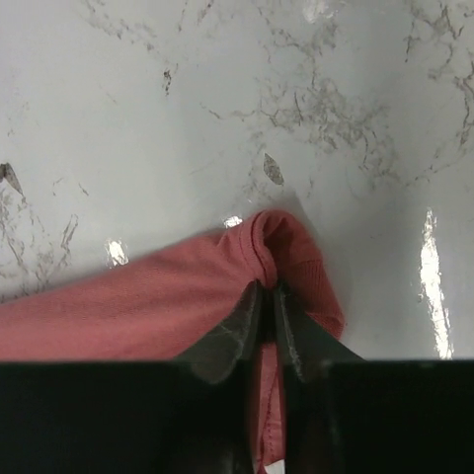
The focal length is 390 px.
**how far till the fingertips are even with the pink cloth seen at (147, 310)**
0.5 cm

**Sideways, where's the pink cloth compared to the fingertips?**
Left: 5.4 cm

